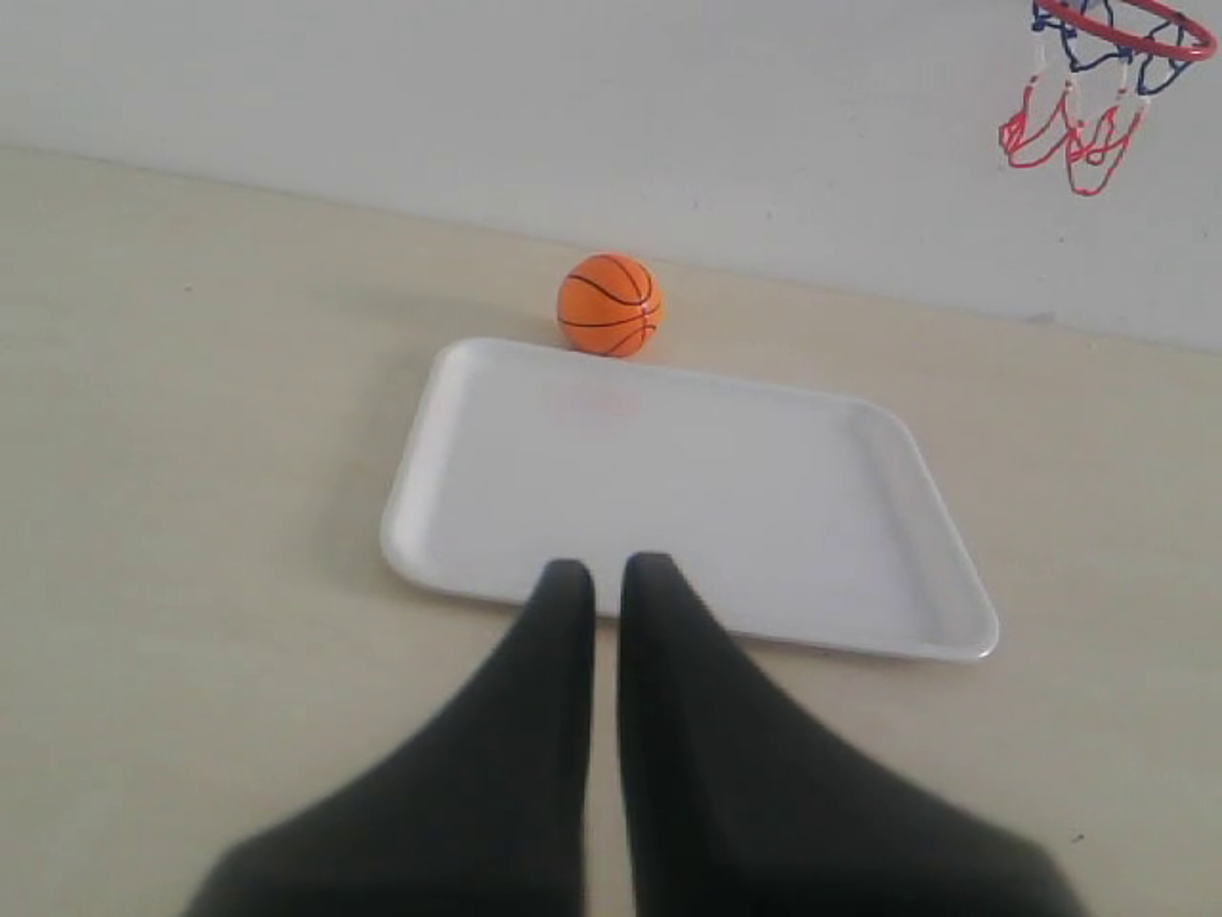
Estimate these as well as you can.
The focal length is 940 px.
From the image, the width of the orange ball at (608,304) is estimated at 6 centimeters.
